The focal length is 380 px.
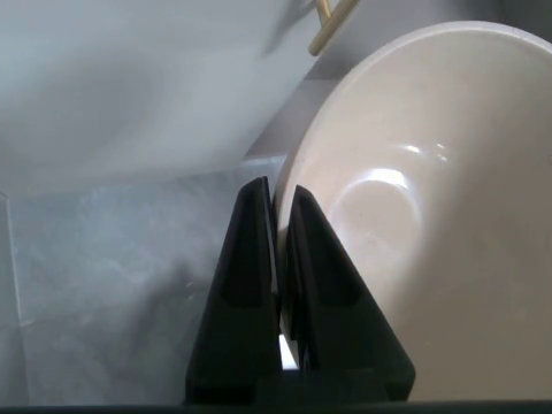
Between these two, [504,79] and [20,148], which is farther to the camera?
[20,148]

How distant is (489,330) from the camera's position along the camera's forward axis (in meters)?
0.165

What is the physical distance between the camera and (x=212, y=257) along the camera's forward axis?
81.8 cm

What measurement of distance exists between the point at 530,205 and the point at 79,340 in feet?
2.527

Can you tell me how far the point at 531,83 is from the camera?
0.492ft

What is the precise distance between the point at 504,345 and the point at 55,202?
2.469ft

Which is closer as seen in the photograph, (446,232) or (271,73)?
(446,232)

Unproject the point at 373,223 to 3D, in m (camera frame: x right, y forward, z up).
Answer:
(0.044, 0.174, -0.008)

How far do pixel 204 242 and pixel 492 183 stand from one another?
690mm

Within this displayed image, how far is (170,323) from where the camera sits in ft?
2.509

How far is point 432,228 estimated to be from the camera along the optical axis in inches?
7.14

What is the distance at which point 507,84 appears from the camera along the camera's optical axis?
152 millimetres

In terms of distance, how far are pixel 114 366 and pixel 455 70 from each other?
2.588 ft

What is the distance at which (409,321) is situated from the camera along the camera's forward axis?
0.176m

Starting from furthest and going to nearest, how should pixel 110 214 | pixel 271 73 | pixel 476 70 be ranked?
pixel 110 214 → pixel 271 73 → pixel 476 70

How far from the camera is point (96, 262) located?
72.2 centimetres

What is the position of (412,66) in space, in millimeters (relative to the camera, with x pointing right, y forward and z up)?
(49, 139, 51)
